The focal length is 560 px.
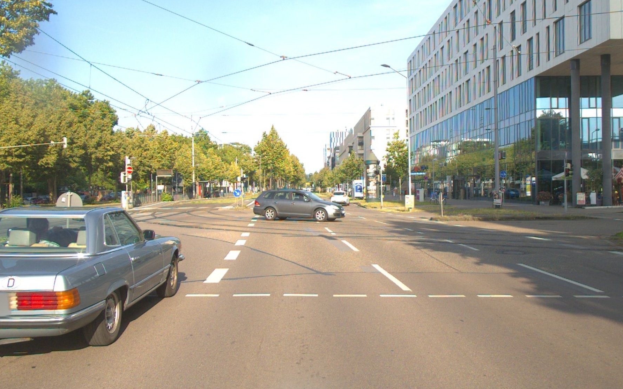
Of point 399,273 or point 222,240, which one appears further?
point 222,240

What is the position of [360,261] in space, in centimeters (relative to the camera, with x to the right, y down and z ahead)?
(100, 133, 1164)

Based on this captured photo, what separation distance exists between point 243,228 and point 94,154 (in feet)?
198

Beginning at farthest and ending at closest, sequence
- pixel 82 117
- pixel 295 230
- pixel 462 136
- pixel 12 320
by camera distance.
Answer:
pixel 82 117 → pixel 462 136 → pixel 295 230 → pixel 12 320

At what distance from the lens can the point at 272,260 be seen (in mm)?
11901

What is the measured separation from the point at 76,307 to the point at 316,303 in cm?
358

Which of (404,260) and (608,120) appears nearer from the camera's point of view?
(404,260)

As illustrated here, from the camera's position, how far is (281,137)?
74927 millimetres

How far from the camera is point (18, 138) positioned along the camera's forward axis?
5278cm

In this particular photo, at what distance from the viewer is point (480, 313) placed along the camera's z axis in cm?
691

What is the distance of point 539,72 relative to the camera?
4747 centimetres

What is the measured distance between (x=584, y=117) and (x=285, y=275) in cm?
4634

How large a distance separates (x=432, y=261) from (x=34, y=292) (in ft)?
28.5

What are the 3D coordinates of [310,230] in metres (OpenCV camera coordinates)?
(-0.05, 1.23, 20.25)

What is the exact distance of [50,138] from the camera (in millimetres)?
57502

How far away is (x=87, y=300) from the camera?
476cm

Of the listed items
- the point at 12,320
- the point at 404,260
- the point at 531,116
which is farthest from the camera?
the point at 531,116

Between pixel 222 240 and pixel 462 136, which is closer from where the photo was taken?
pixel 222 240

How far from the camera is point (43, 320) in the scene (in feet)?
14.2

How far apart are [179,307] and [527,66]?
162 ft

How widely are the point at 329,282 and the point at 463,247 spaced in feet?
19.9

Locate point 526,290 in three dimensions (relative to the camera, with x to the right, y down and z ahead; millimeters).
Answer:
(3248, 1389, 8474)

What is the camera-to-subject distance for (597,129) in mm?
48627
